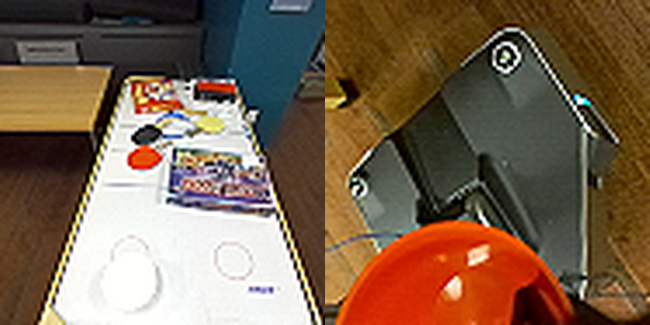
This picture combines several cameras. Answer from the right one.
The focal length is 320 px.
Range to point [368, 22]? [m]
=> Somewhere near 1.082 m.
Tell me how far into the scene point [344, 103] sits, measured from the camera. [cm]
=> Depth: 120.0 cm.
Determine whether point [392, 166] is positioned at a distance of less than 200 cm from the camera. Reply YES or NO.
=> YES
